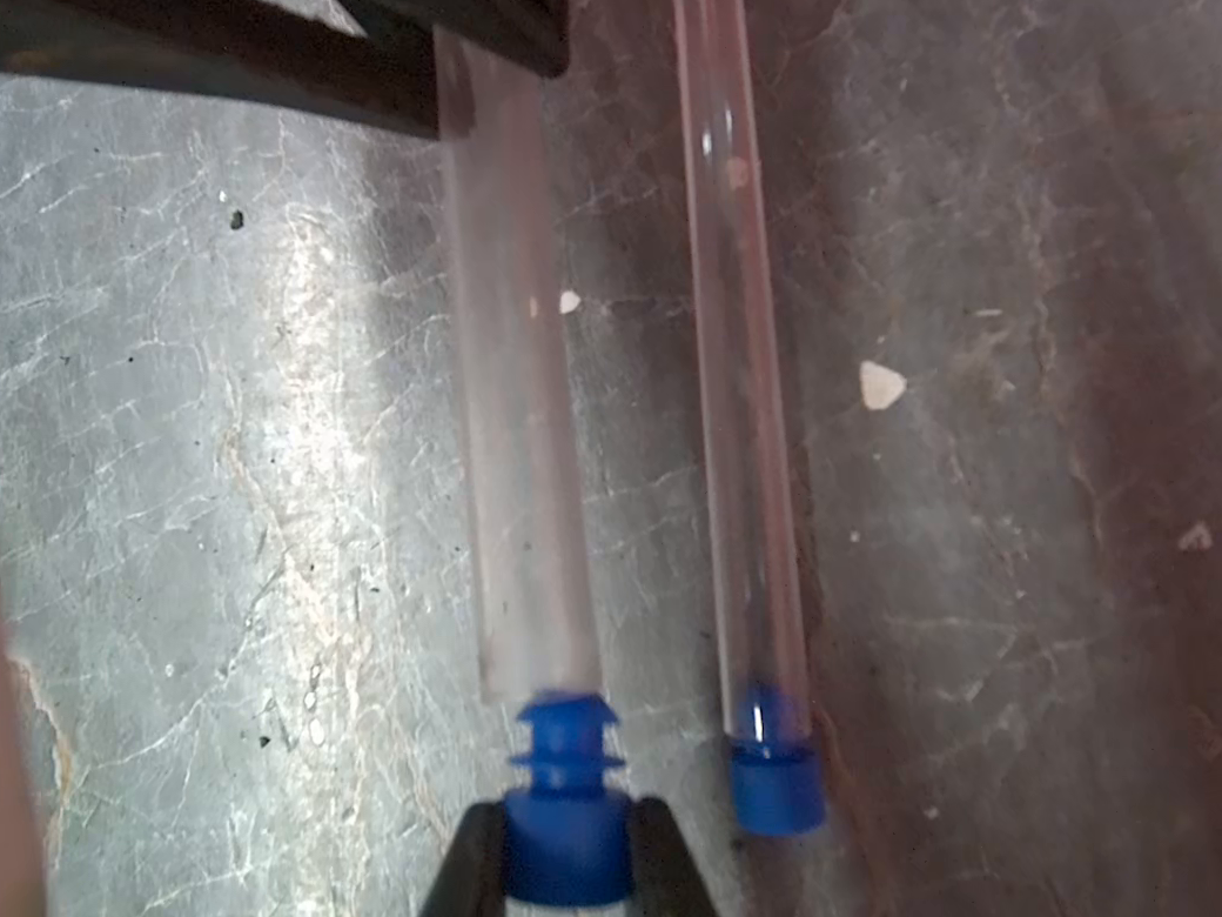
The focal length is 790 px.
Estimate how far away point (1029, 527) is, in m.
0.147
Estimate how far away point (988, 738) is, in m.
0.143
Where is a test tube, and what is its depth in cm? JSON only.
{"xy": [744, 422], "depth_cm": 15.7}
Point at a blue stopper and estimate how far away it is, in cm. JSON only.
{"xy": [563, 814], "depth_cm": 8.9}
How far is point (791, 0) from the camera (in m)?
0.168
